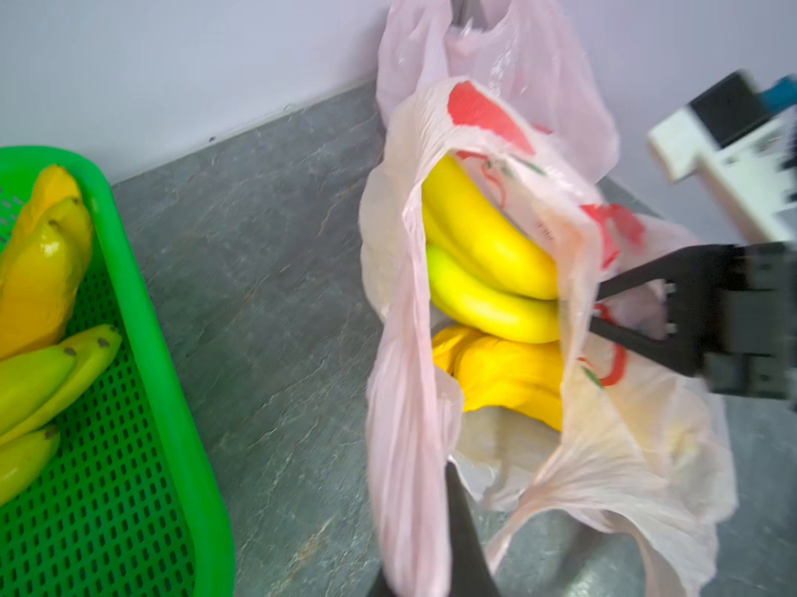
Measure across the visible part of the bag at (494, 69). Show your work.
Physical span ≈ 29.2 cm
Edges: (381, 38), (600, 98)
Span in pixels = √((600 − 381)² + (98 − 38)²) = 227 px
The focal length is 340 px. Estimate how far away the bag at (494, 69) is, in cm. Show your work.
Depth = focal length × physical span ÷ span in pixels = 340 × 29.2 ÷ 227 = 43.7 cm
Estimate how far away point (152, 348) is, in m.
0.198
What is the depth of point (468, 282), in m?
0.206
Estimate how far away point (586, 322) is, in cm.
18.3
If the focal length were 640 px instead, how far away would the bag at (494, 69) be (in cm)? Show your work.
Depth = focal length × physical span ÷ span in pixels = 640 × 29.2 ÷ 227 = 82.3 cm
